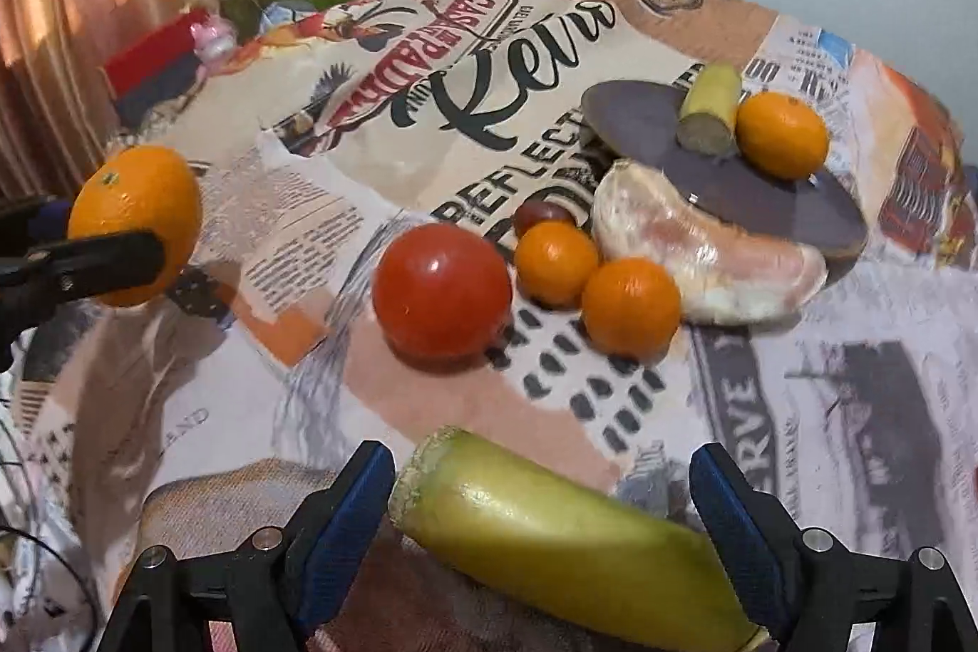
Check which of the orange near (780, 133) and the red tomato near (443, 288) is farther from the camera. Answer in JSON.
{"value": "orange"}
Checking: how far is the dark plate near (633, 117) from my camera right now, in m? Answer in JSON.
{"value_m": 0.249}
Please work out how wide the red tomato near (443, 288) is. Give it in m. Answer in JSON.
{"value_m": 0.047}
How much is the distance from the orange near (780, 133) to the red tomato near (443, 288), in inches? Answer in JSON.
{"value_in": 8.9}
